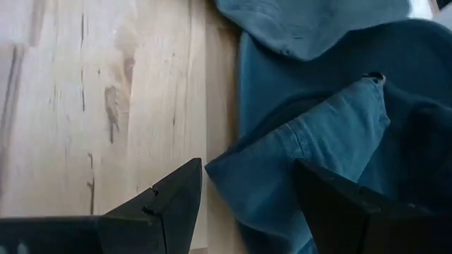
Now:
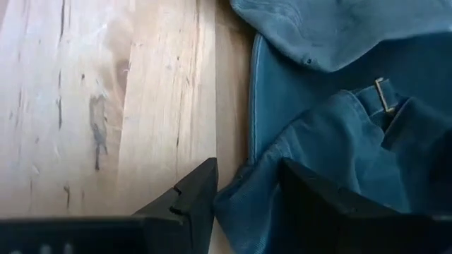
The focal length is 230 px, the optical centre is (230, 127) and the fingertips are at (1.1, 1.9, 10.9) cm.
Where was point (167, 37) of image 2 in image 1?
[164, 38]
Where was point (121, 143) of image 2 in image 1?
[129, 123]
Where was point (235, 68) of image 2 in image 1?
[223, 61]
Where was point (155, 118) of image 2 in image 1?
[155, 104]
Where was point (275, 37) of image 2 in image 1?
[256, 33]
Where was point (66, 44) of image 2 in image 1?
[86, 47]
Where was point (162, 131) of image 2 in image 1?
[161, 114]
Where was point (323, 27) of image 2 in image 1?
[303, 21]
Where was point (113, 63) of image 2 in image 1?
[121, 60]
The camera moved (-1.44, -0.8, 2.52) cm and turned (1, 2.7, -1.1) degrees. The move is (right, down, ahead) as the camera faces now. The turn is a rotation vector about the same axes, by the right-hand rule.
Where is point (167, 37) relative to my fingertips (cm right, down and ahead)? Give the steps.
Match in image 1: (164, 38)
Lens distortion: small, but the point shifts too little to triangulate reliably
Estimated depth ≈ 11.7 cm
Right of the camera = (x - centre x) · depth / focal length = (167 - 230) · 11.7 / 230 = -3.2 cm
Down from the camera = (y - centre y) · depth / focal length = (37 - 127) · 11.7 / 230 = -4.6 cm
Offset = (right, down, depth) - fingertips = (-3.2, -4.6, 11.7) - (1.1, 1.9, 10.9) = (-4.3, -6.5, 0.8) cm
If I closed now, would that point be between the fingertips? no
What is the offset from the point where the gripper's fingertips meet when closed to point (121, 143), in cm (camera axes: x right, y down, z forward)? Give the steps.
Match in image 1: (129, 123)
Lens distortion: small
Corrected for the turn = (129, 123) rotated by (-1, -2.7, 1.1) degrees = (116, 125)
Shift in y = 125 - 143 = -18 px
Pixels from centre = 125 - 127 = -2 px
Depth = (focal length · move down - pixels from centre · move ahead) / shift = (230 · (-0.8) - (-2) · 2.52) / (-18) = (-184 - (-5.04)) / (-18) = -178.96 / (-18) = 9.9 cm
Right of the camera = (x - centre x) · depth / focal length = (121 - 230) · 9.9 / 230 = -4.7 cm
Down from the camera = (y - centre y) · depth / focal length = (143 - 127) · 9.9 / 230 = 0.7 cm
Offset = (right, down, depth) - fingertips = (-4.7, 0.7, 9.9) - (1.1, 1.9, 10.9) = (-5.8, -1.2, -1.0) cm
If I closed now, would that point be between the fingertips? no
